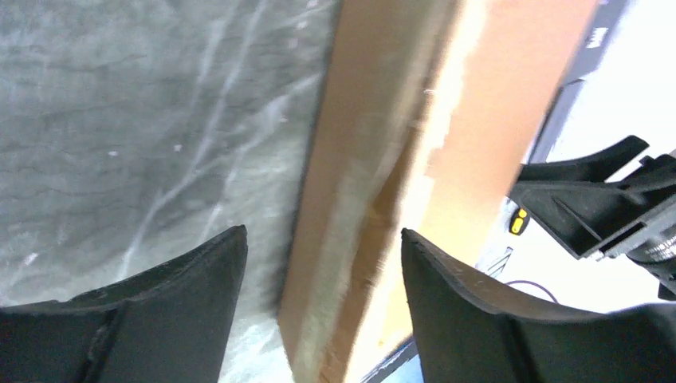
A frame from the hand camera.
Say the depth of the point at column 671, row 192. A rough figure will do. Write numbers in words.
twenty-five centimetres

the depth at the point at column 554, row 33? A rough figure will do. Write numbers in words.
twenty-two centimetres

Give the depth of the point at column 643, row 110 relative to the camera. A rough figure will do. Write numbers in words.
sixty-four centimetres

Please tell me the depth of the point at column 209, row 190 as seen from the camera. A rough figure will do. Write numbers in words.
sixteen centimetres

